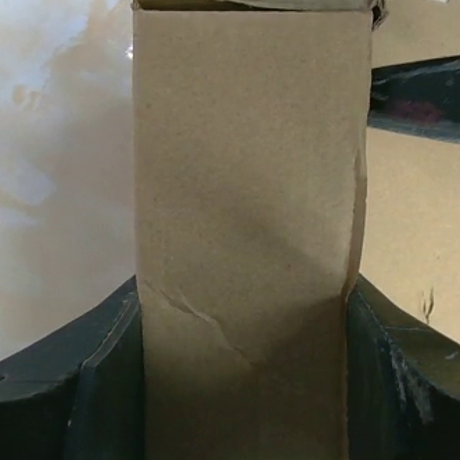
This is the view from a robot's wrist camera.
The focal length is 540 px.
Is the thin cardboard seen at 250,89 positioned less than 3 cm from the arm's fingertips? no
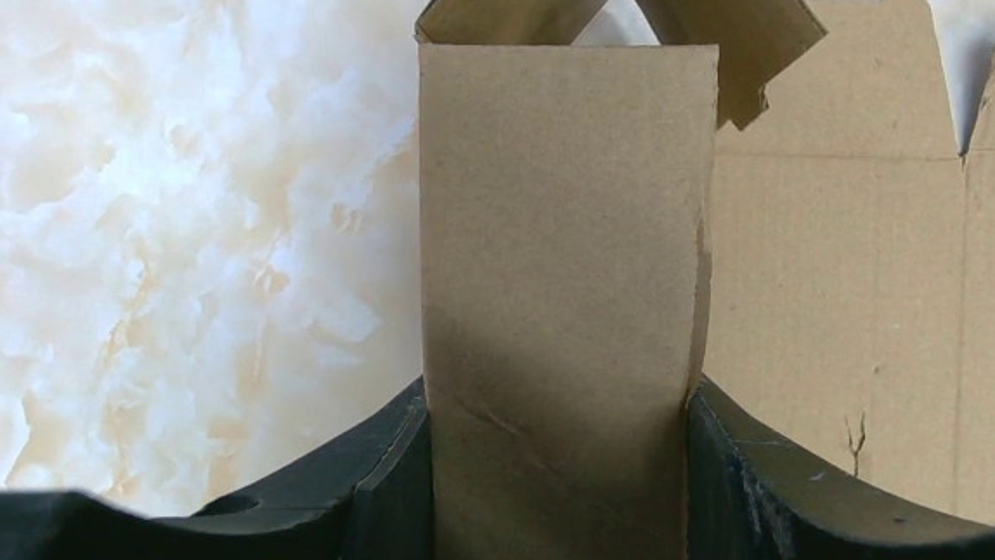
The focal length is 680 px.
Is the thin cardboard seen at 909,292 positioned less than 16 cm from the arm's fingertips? yes
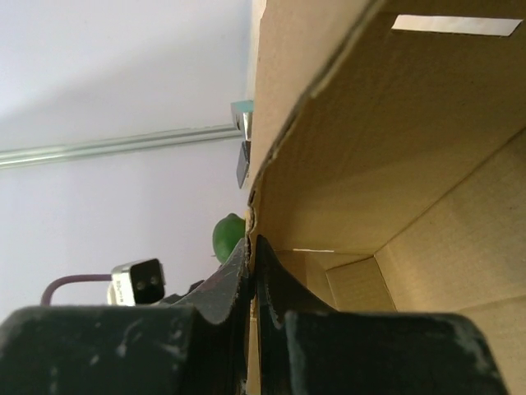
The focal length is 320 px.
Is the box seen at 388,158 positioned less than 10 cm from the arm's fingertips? yes
